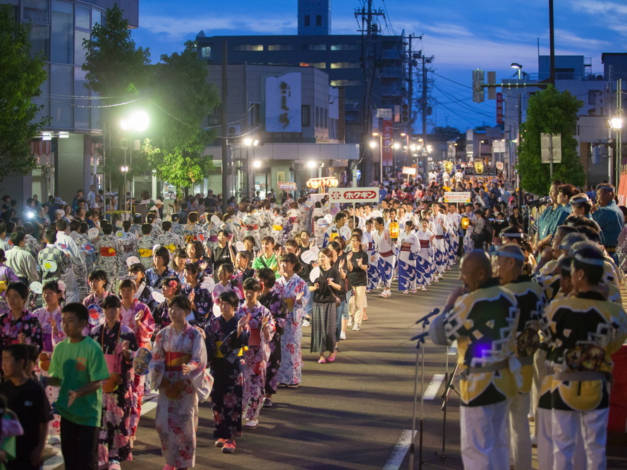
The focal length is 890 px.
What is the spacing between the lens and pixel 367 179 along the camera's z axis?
7495 centimetres

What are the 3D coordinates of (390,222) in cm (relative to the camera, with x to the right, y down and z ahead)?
(192, -32, 2226)

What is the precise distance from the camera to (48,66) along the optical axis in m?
31.1

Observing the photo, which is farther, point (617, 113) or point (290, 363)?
point (617, 113)

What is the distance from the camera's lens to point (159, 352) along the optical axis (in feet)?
25.3

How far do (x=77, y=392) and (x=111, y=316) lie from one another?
1.43 m

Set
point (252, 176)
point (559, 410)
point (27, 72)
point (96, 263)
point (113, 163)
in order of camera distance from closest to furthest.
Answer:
point (559, 410)
point (96, 263)
point (27, 72)
point (113, 163)
point (252, 176)

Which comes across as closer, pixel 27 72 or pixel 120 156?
pixel 27 72

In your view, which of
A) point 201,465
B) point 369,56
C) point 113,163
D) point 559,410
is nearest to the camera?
point 559,410

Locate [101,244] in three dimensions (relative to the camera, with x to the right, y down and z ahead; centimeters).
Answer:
(-406, 18, 1699)

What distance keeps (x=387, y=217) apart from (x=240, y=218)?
3786 millimetres

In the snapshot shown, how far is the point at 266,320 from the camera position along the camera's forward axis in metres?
9.52

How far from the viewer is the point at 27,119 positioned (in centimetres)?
2228

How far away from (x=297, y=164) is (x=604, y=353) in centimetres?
5027

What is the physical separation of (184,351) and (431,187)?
161 feet

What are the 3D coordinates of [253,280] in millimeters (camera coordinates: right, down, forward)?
(-632, 476, 9373)

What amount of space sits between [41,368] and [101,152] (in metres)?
23.4

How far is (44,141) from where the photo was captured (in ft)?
96.3

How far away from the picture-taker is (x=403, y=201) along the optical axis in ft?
98.0

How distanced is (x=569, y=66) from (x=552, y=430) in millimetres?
75509

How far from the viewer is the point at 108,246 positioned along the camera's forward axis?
1691 cm

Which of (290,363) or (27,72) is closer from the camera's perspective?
(290,363)

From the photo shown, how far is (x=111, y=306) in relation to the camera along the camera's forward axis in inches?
313
